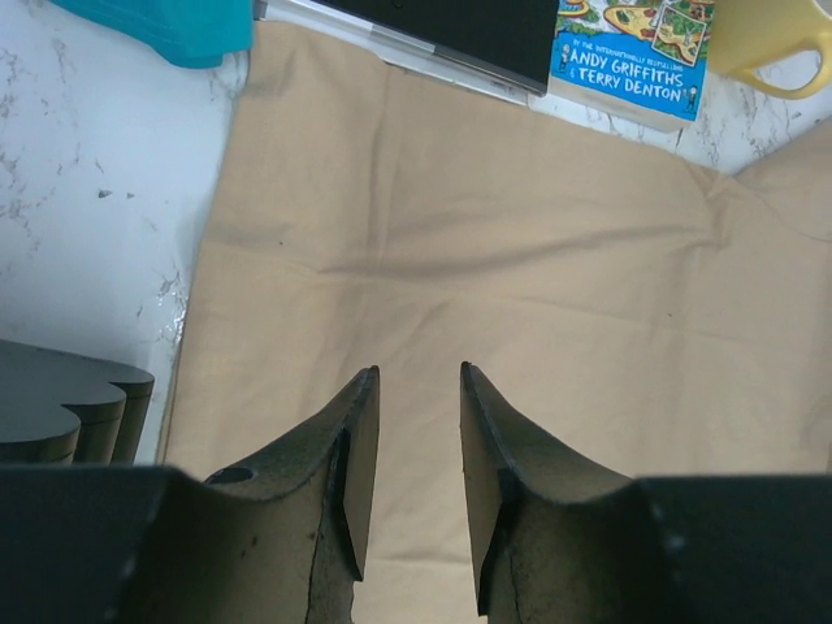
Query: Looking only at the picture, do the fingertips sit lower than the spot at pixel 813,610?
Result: no
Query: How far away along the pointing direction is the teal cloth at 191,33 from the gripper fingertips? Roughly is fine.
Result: 23 centimeters
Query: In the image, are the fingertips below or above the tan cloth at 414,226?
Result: below
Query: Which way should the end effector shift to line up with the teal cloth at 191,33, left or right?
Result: left
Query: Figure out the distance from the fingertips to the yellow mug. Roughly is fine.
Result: 41 centimeters
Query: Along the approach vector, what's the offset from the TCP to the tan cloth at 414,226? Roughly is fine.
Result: 20 centimeters
